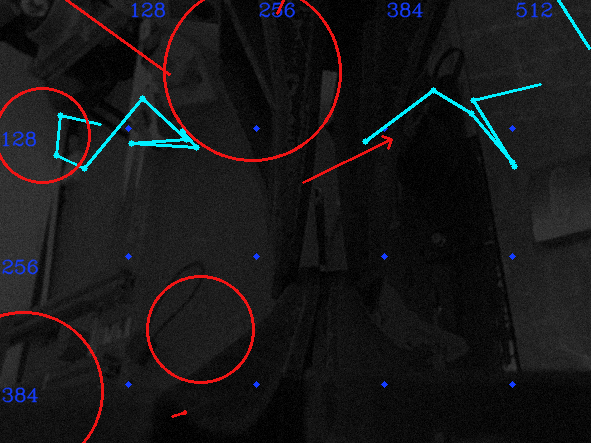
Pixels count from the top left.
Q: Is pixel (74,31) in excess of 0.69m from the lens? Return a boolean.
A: True
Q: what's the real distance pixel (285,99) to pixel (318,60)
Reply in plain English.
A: A straight line from pixel (285,99) to pixel (318,60) would be 0.010m long.
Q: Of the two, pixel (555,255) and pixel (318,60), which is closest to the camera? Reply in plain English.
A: From the camera's viewpoint, the closer of pixel (555,255) and pixel (318,60) is pixel (318,60).
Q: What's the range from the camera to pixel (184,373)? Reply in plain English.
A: Measured from the camera, pixel (184,373) is 0.725m away.
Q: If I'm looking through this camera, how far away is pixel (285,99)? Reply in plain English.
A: The range from the camera to pixel (285,99) is 0.131m.
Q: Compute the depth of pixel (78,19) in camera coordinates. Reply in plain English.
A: The distance between the lens and pixel (78,19) is 1.380m.
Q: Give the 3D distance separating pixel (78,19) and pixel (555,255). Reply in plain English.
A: A string stretched from pixel (78,19) to pixel (555,255) would measure 1.202m.
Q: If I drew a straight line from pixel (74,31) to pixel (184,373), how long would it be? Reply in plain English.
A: The distance separating pixel (74,31) and pixel (184,373) is roughly 0.931m.
